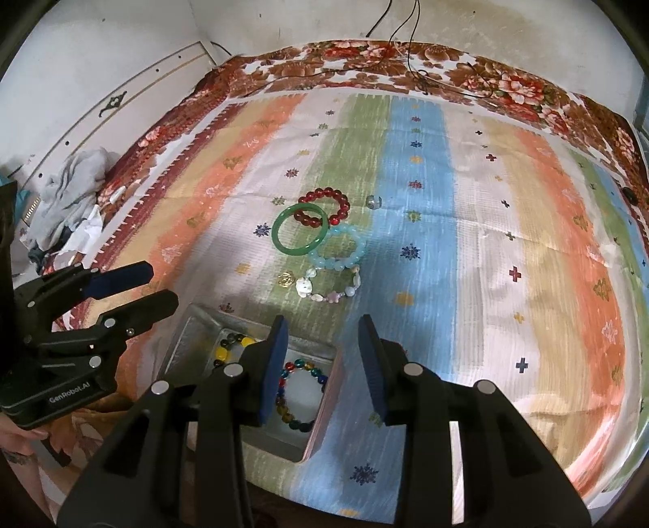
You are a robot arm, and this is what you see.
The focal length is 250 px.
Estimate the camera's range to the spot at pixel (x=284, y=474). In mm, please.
~166 mm
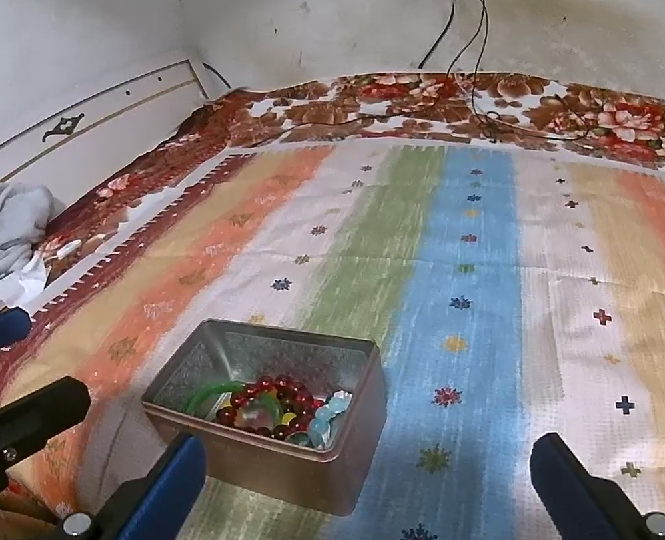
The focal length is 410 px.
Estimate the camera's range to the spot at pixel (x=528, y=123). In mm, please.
~843 mm
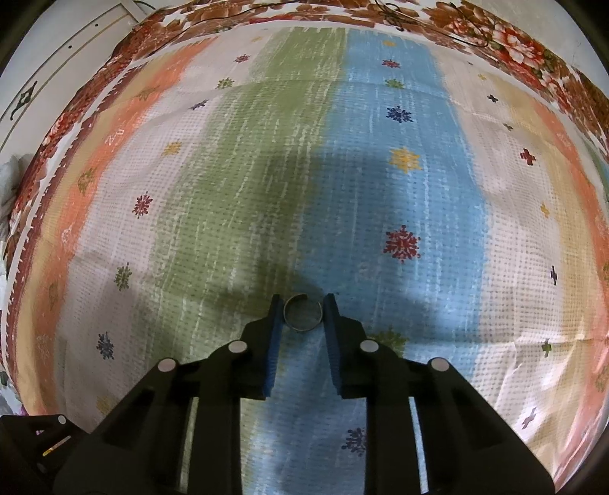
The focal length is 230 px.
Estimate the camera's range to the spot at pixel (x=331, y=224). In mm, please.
~135 mm
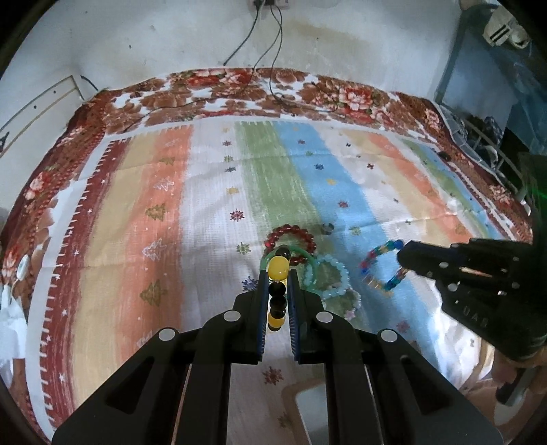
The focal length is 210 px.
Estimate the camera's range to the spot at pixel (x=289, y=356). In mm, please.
~208 mm
